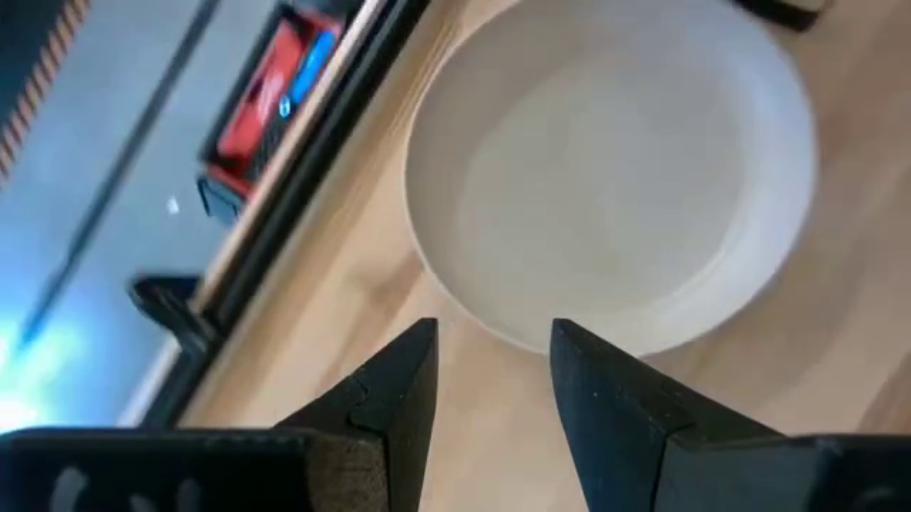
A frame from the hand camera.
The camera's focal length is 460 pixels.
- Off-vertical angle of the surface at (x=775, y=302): 90 deg
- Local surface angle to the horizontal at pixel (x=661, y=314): 47 deg
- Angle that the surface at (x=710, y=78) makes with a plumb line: 36 deg
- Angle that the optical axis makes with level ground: 72 deg
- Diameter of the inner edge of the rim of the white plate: 19.0 centimetres
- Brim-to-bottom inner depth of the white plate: 3.0 centimetres
